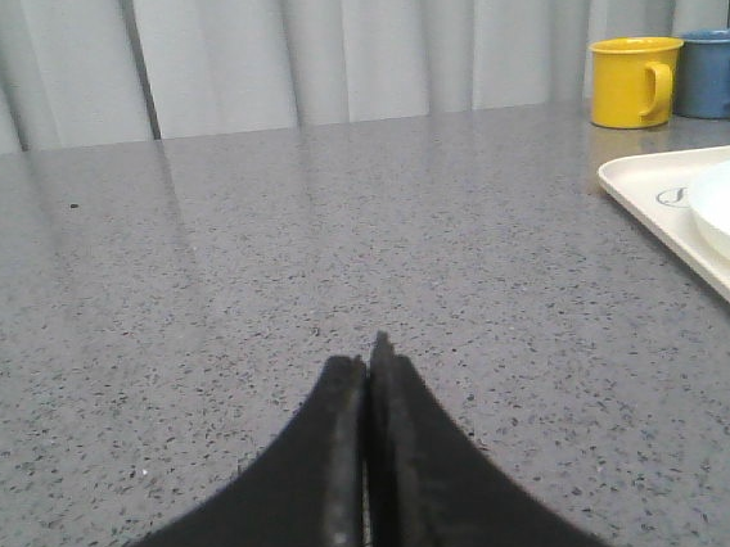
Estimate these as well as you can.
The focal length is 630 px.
the spot at pixel (314, 265) z distance from camera	0.368 m
larger camera distance the spot at pixel (616, 265) or the spot at pixel (431, 180)	the spot at pixel (431, 180)
point-to-point distance the spot at pixel (135, 257)–the spot at pixel (616, 265)	0.288 m
